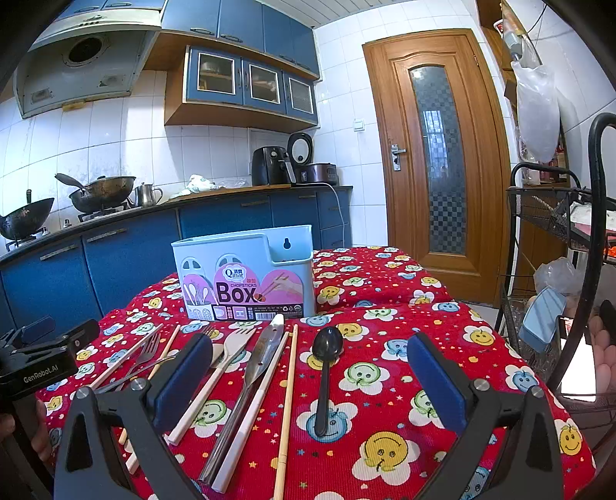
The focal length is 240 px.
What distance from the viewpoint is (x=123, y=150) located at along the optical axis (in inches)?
33.73

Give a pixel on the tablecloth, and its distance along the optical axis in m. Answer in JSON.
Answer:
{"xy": [385, 385], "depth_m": 0.156}

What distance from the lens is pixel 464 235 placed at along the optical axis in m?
1.250

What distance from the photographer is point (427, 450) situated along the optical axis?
0.093 meters

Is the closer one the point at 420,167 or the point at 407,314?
the point at 407,314

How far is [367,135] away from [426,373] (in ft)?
5.595

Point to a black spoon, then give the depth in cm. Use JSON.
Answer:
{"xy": [325, 369], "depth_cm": 17.7}

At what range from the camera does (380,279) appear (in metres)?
0.362

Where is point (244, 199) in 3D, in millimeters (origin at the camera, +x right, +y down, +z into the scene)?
(-281, -299, 981)

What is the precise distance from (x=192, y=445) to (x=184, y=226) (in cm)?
82.5

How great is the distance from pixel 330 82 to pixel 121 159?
1565 mm

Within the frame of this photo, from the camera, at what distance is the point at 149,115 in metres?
0.918

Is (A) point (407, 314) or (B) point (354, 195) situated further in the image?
(B) point (354, 195)

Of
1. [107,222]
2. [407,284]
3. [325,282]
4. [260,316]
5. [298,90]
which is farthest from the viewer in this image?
[298,90]

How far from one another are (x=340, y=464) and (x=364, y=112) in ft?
5.928

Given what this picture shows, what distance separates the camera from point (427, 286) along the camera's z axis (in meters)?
0.329

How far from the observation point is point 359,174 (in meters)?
1.580

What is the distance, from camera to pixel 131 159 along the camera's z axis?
2.992 feet

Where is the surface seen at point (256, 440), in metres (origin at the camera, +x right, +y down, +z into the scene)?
(-0.034, 0.111, 0.118)
